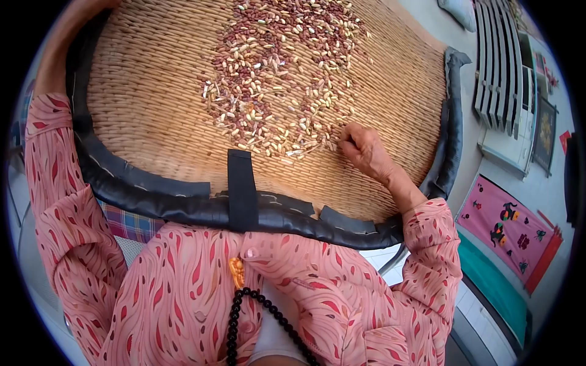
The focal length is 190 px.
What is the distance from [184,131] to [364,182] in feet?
1.176

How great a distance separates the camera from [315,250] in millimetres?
191

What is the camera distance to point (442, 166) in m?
0.300

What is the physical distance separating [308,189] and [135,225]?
503mm

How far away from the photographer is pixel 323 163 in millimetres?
366

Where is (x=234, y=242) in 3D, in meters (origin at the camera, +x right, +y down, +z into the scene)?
(-0.057, 0.060, 0.170)

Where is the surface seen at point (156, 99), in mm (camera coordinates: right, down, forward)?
(-203, -122, 206)

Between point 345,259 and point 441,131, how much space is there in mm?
357

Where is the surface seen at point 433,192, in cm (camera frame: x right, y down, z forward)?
(28.0, 2.2, 30.0)

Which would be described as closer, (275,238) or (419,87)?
(275,238)

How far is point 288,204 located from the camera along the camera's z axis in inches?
9.69

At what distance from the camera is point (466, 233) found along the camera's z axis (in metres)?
1.533

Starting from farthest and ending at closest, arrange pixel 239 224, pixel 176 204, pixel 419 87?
pixel 419 87
pixel 239 224
pixel 176 204

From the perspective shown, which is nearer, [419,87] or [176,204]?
[176,204]

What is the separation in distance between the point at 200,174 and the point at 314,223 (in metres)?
0.175

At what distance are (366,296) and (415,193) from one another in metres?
0.195

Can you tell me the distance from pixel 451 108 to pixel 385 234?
32.4 centimetres

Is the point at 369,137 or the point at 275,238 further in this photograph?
the point at 369,137

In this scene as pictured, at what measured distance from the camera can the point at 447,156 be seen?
0.296m

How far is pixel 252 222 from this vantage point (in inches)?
7.72

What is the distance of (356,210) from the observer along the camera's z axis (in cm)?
36.1

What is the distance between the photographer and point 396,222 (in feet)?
1.041

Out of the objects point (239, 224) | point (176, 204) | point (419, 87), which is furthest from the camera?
point (419, 87)
